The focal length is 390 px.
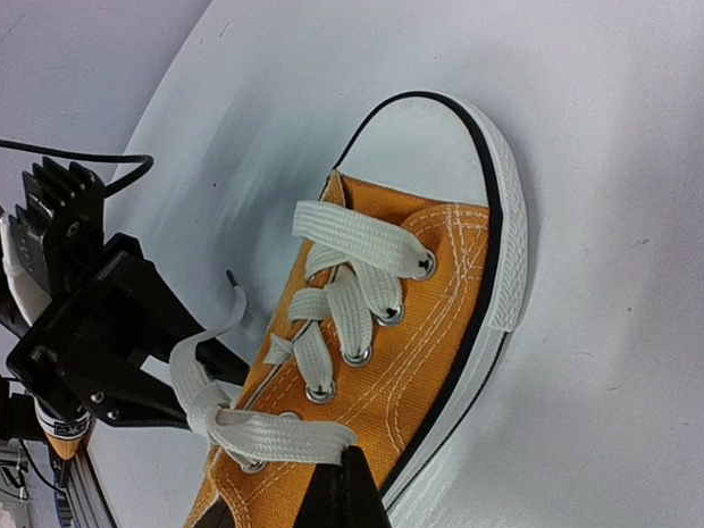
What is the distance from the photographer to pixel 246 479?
0.113 m

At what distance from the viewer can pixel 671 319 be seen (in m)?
0.099

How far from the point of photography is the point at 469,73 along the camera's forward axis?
175mm

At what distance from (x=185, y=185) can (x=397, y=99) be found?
9.78 inches

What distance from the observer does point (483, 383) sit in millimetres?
129

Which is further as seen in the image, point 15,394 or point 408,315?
point 15,394

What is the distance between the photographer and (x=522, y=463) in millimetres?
116

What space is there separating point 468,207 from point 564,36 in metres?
0.116

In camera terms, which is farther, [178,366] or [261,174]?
[261,174]

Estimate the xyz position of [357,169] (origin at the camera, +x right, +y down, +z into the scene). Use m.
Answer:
(0.002, -0.034, 0.140)

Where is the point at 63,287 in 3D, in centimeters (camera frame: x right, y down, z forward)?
(-14.0, 1.2, 15.4)

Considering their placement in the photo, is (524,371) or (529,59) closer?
(524,371)

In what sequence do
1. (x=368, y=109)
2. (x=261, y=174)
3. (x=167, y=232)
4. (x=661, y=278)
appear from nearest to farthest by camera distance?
(x=661, y=278) → (x=368, y=109) → (x=261, y=174) → (x=167, y=232)

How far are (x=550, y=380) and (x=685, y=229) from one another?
0.073 m

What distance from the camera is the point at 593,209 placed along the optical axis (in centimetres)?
12.5

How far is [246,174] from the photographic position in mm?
266

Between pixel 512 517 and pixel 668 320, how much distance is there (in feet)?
0.282

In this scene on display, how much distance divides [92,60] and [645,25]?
633 mm

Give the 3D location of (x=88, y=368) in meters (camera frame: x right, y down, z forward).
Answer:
(-0.113, 0.045, 0.138)

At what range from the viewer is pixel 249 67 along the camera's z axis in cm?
32.2

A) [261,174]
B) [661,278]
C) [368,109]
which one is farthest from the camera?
[261,174]

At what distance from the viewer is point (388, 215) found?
126 mm
